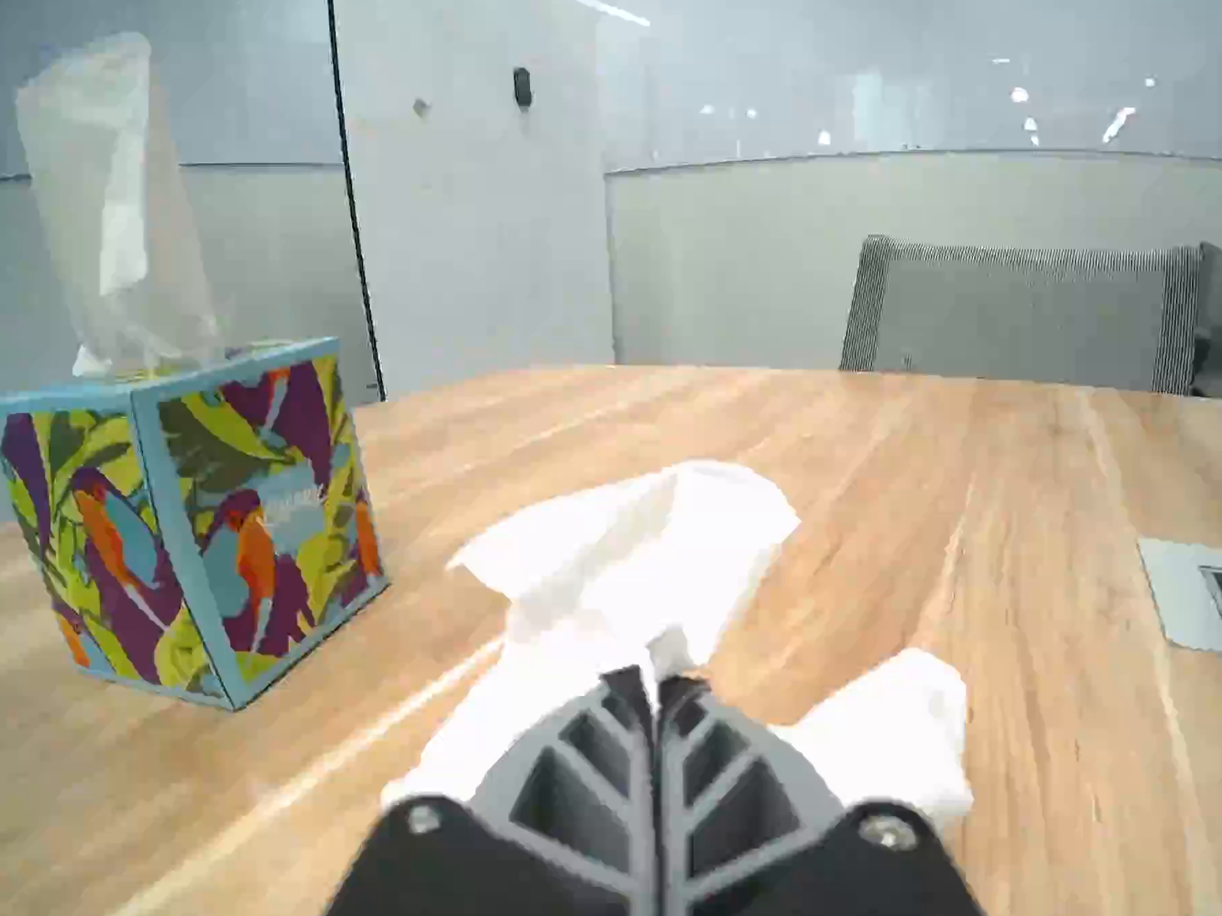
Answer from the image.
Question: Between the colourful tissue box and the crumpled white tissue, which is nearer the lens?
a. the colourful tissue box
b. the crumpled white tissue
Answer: b. the crumpled white tissue

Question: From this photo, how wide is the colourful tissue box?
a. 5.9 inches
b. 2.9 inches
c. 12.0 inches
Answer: a. 5.9 inches

